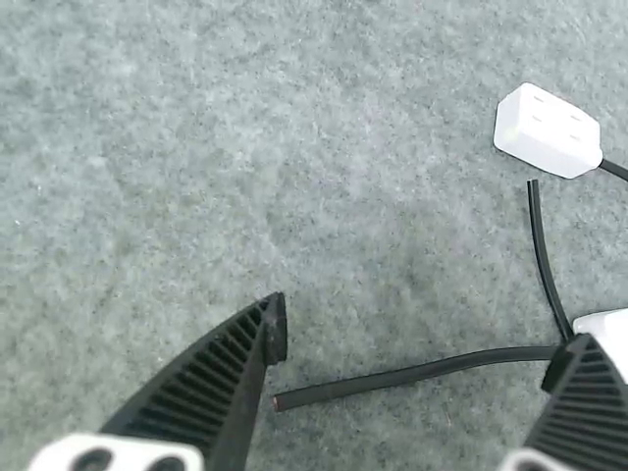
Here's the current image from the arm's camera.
Query: For a 5.3 cm opening, is the white outlet narrow enough? Answer yes or no.
Result: Yes
Query: real length of the white outlet? (Unit: centimeters) Leave out the unit.
Result: 5.5
Query: Estimate the camera's range to the white outlet. (Unit: centimeters) Leave out the unit.
Result: 20.7
